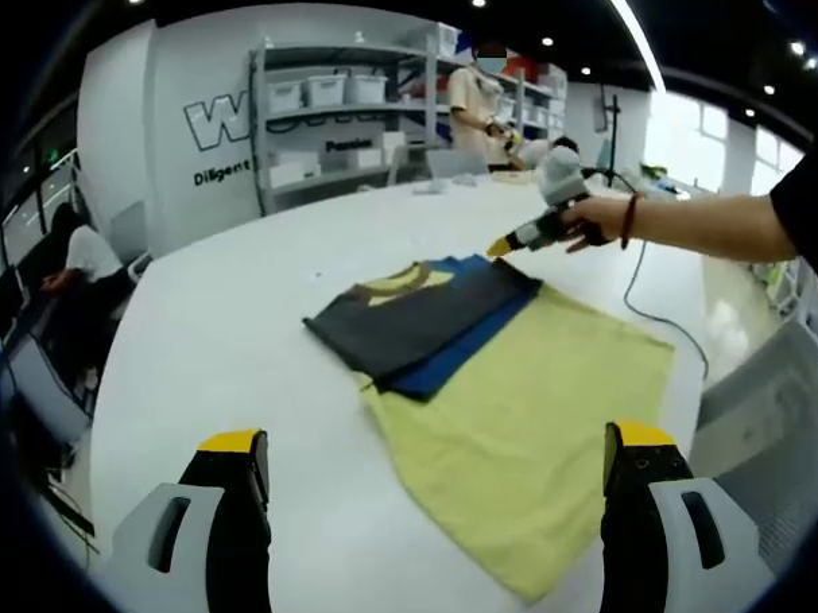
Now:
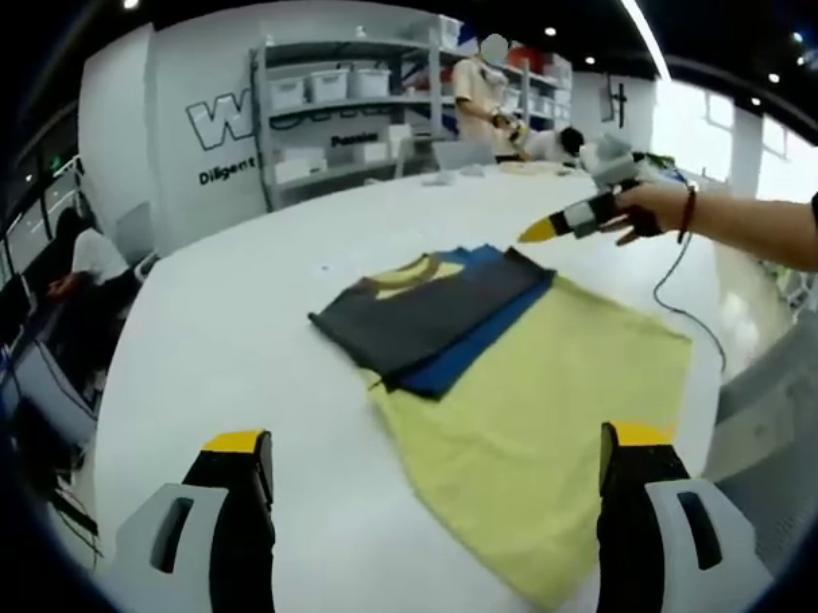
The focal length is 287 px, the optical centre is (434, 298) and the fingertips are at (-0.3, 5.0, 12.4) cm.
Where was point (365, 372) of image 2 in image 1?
[357, 374]
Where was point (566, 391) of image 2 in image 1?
[550, 395]
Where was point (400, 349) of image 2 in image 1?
[391, 354]
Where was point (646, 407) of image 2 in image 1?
[628, 411]
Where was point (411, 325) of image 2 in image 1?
[401, 331]
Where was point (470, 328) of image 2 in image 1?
[458, 334]
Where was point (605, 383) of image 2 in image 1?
[588, 388]
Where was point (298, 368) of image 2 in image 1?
[293, 371]
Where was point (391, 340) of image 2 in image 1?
[382, 345]
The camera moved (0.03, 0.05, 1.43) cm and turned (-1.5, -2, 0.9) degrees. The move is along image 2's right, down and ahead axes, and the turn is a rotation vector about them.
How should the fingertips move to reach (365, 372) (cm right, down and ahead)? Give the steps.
Match in image 1: (357, 374)
Lens distortion: small
Corrected for the turn = (357, 374) rotated by (1.5, 2, -0.9) degrees = (369, 366)
Shift in y = 366 − 372 = -6 px, too small to triangulate
Depth ≈ 26.6 cm
Right of the camera ≈ -6.7 cm
Down from the camera ≈ 7.1 cm
From the fingertips = (right, down, depth) − fingertips = (-6.7, 7.1, 26.6) − (-0.3, 5.0, 12.4) = (-6.4, 2.1, 14.2) cm
Between the fingers? no
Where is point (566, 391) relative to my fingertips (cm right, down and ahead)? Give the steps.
Match in image 1: (550, 395)
Lens distortion: too large to triangulate
Depth ≈ 24.6 cm
Right of the camera ≈ 12.8 cm
Down from the camera ≈ 9.0 cm
From the fingertips = (right, down, depth) − fingertips = (12.8, 9.0, 24.6) − (-0.3, 5.0, 12.4) = (13.1, 4.0, 12.2) cm
Between the fingers? no
